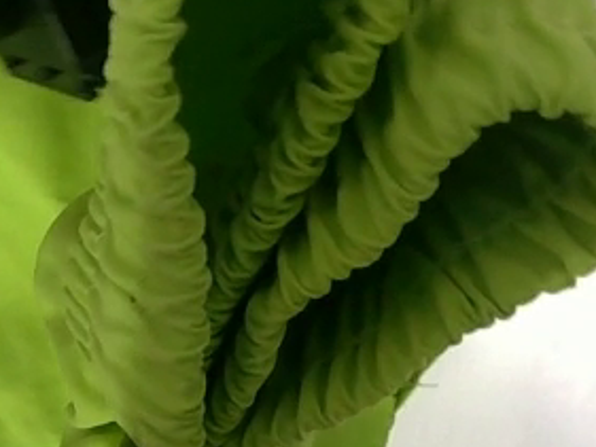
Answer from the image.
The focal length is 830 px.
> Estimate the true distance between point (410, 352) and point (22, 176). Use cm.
20.4
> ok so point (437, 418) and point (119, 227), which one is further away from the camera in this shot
point (437, 418)
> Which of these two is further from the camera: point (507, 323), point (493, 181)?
point (507, 323)
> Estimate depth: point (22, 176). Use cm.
28.9
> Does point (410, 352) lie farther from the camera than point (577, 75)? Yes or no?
Yes.
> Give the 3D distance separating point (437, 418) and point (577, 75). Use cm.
25.9
